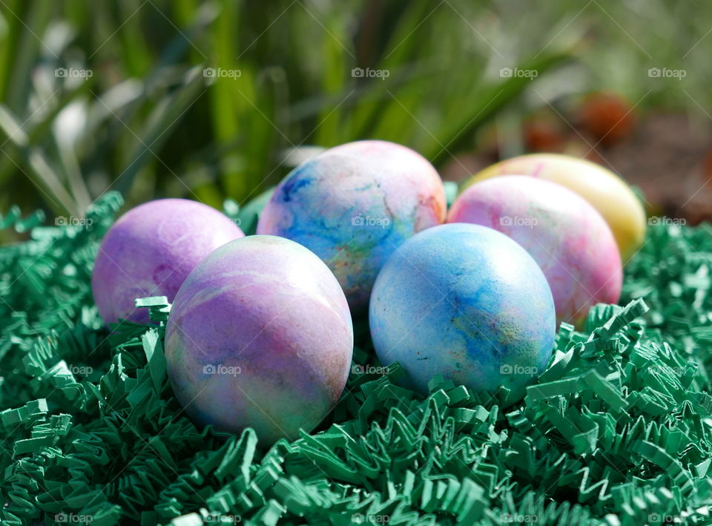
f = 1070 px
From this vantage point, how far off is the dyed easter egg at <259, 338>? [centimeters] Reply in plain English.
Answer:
Estimated at 24.9 centimetres.
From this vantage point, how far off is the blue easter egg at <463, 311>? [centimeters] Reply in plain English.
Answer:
Estimated at 26.1 centimetres.
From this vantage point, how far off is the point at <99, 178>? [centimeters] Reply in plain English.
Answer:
Estimated at 44.7 centimetres.
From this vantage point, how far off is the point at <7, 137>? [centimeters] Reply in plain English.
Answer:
Estimated at 39.0 centimetres.
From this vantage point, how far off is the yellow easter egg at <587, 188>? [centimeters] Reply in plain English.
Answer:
Estimated at 32.7 centimetres.
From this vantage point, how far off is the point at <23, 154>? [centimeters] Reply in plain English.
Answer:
Estimated at 39.1 centimetres.
